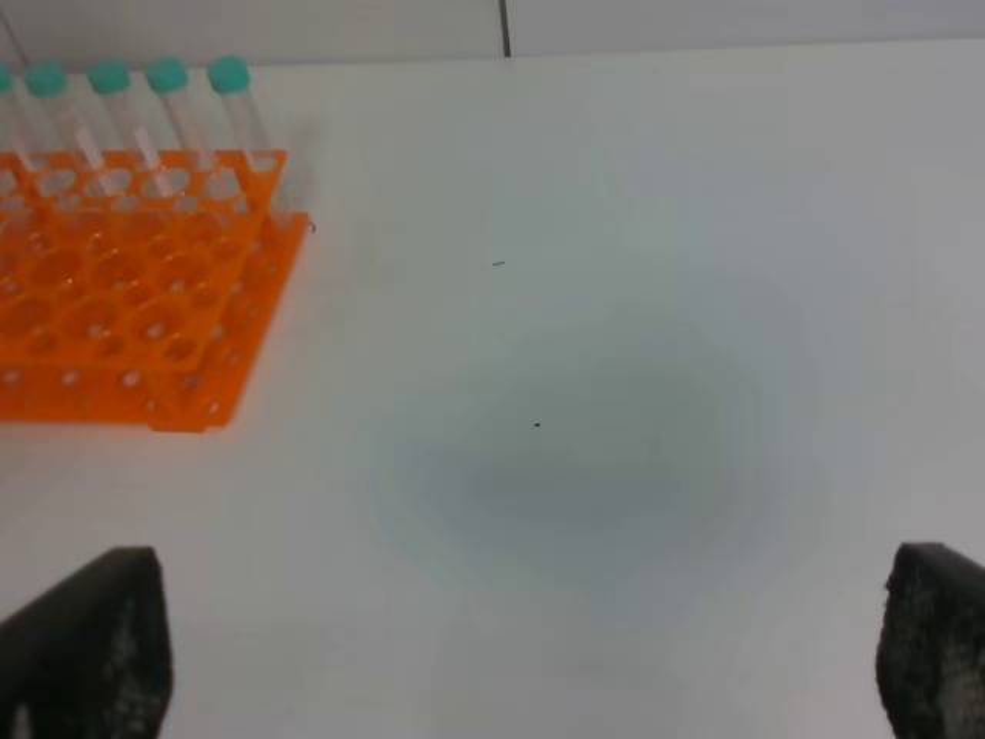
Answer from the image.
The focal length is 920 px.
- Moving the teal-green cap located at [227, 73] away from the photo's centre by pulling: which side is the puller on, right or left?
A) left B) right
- A
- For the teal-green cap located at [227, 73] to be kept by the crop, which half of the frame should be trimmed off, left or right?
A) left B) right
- B
